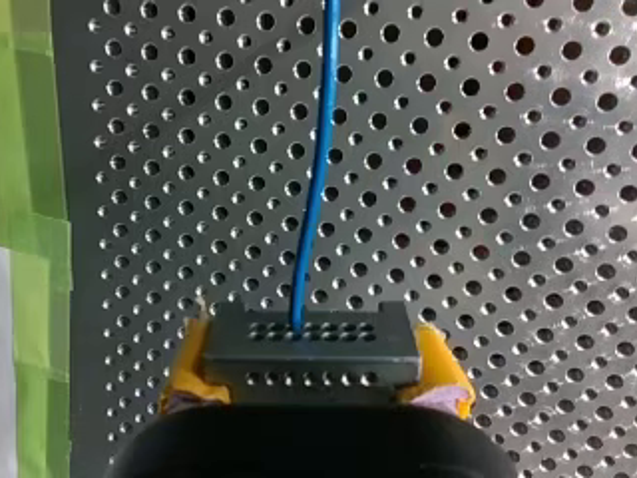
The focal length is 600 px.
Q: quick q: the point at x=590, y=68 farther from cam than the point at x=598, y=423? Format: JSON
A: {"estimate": false}
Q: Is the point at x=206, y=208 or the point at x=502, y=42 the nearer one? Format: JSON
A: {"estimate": "point at x=502, y=42"}
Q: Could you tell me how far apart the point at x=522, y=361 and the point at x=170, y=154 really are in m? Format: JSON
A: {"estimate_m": 0.222}
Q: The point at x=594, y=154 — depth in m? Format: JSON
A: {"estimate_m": 0.286}
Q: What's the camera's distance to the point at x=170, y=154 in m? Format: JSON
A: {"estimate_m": 0.328}
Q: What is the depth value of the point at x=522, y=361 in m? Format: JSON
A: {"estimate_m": 0.327}
